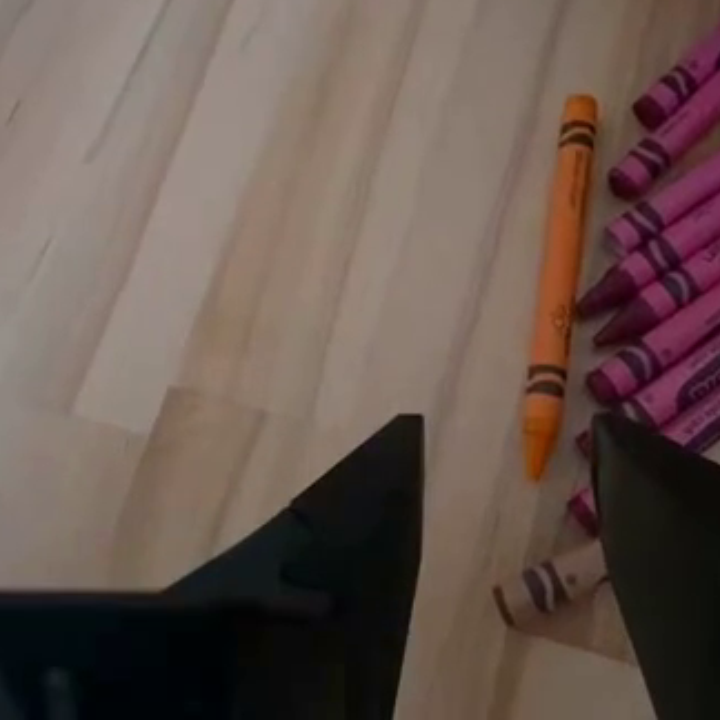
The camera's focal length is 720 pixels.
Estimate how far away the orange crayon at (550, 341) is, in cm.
17.1
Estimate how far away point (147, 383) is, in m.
0.173
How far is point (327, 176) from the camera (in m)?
0.184
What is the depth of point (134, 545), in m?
0.161
